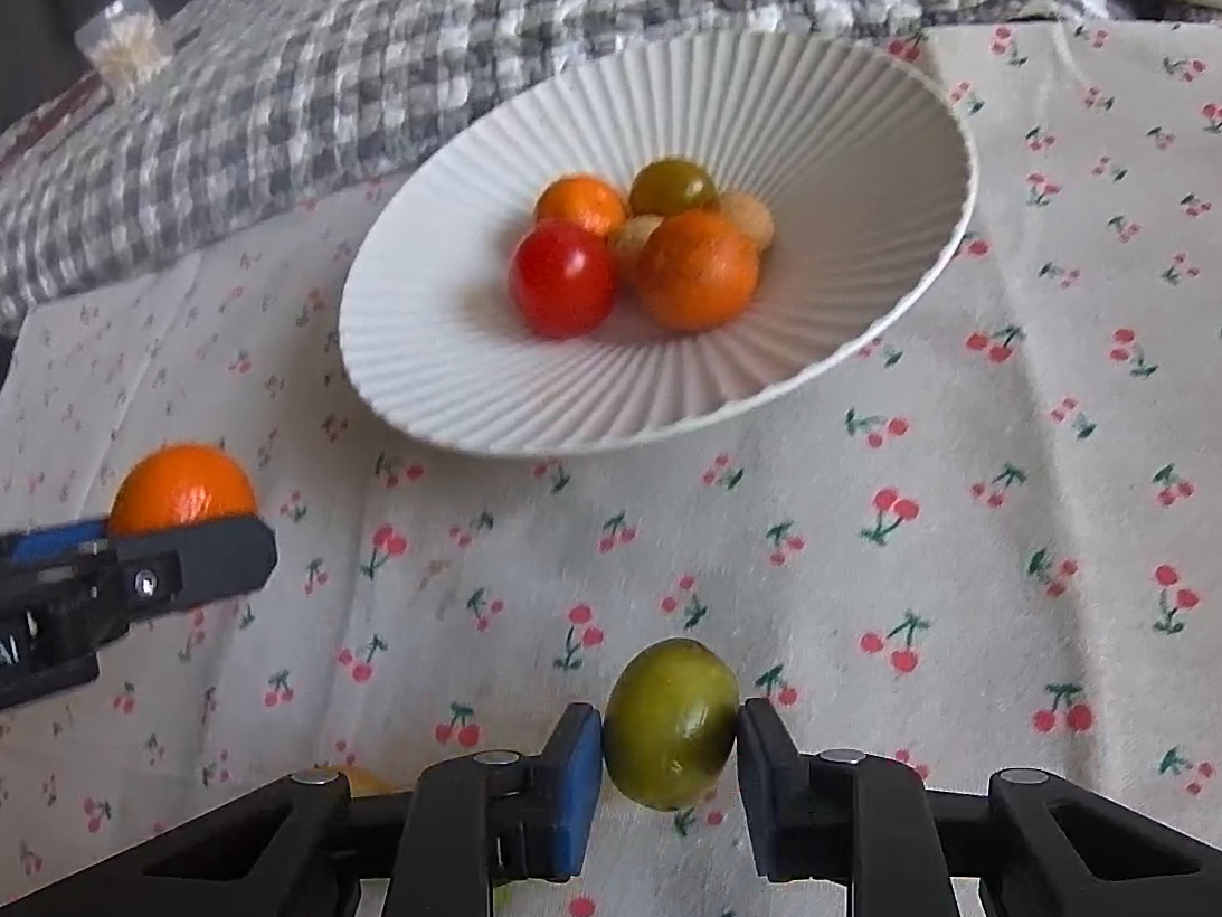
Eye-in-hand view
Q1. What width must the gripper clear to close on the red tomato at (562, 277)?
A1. About 0.035 meters.

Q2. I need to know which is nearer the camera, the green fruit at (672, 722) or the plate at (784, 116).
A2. Closer: the green fruit

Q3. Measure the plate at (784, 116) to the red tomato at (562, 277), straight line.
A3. I'd say 0.111 meters.

